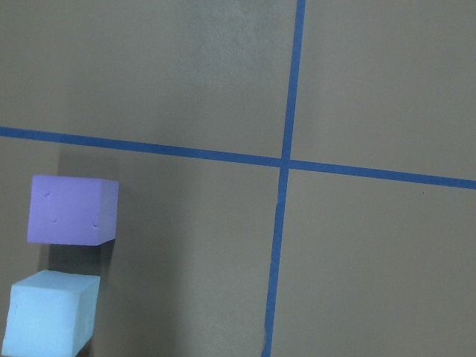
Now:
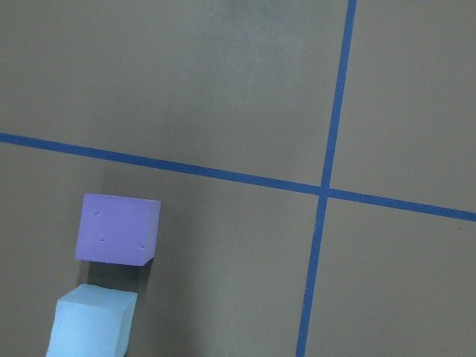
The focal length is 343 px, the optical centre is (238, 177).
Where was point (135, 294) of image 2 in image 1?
[98, 278]
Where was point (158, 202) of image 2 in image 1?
[116, 183]
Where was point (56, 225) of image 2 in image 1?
[13, 213]
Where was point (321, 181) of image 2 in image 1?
[282, 152]
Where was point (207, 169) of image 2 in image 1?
[164, 147]
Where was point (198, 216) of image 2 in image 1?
[159, 195]
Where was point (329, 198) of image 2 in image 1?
[290, 170]
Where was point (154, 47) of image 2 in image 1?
[103, 26]
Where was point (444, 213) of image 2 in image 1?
[406, 178]
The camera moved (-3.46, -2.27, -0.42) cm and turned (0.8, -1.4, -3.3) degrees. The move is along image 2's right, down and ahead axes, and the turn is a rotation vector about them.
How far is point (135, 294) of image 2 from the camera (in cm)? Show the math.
Match in image 1: (98, 278)
Lens distortion: small
Corrected for the turn = (98, 278) rotated by (-0.8, 1.4, 3.3) degrees = (101, 274)
Shift in x = 101 - 135 = -34 px
Pixels from centre = 101 - 238 = -137 px
Depth = (focal length · move right - pixels from centre · move ahead) / shift = (343 · (-3.46) - (-137) · (-0.42)) / (-34) = (-1186.78 - 57.54) / (-34) = -1244.32 / (-34) = 36.6 cm
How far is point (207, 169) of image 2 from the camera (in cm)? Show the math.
Match in image 1: (164, 147)
Lens distortion: small
Corrected for the turn = (164, 147) rotated by (-0.8, 1.4, 3.3) degrees = (175, 148)
Shift in x = 175 - 207 = -32 px
Pixels from centre = 175 - 238 = -63 px
Depth = (focal length · move right - pixels from centre · move ahead) / shift = (343 · (-3.46) - (-63) · (-0.42)) / (-32) = (-1186.78 - 26.46) / (-32) = -1213.24 / (-32) = 37.9 cm
